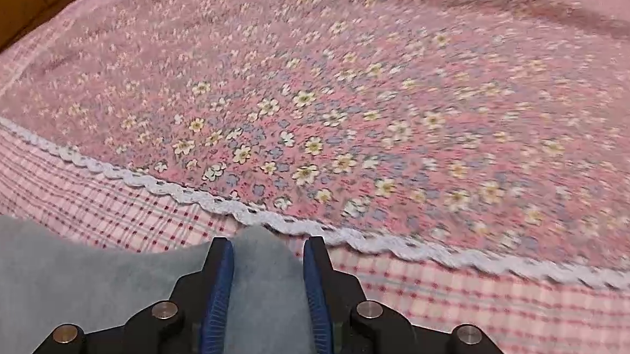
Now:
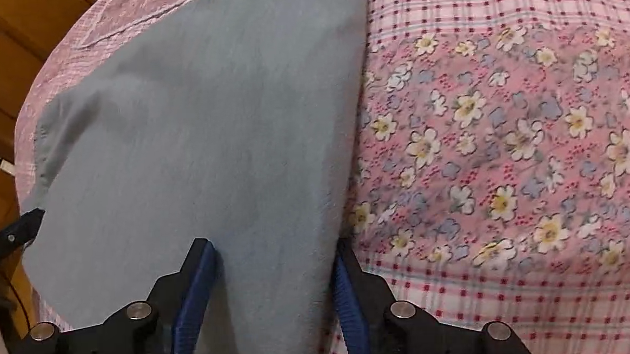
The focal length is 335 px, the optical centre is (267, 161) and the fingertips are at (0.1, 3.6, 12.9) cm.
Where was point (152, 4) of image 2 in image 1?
[66, 123]
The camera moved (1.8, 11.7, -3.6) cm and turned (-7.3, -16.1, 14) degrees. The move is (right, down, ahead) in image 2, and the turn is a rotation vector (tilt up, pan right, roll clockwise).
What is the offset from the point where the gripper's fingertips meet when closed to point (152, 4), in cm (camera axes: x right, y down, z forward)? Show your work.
In image 1: (66, 123)
Lens distortion: too large to triangulate
Estimated depth ≈ 26.2 cm
Right of the camera ≈ -10.2 cm
Down from the camera ≈ -14.0 cm
From the fingertips = (right, down, depth) - fingertips = (-10.2, -14.0, 26.2) - (0.1, 3.6, 12.9) = (-10.3, -17.6, 13.3) cm
Would closing now pinch that exact spot? no
